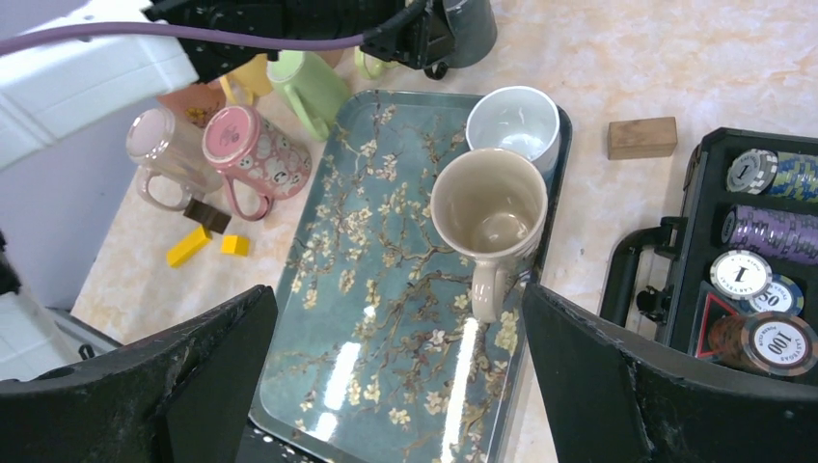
Operator: If the green mug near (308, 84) started tipping sideways toward the white cup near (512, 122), which side of the green mug, left or right as the camera sees it, would need a brace? Answer in JSON.
Robot: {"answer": "right"}
Operator: Is pulling the green mug to the left in the photo a way to move it away from the white cup? Answer in JSON.
Robot: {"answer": "yes"}
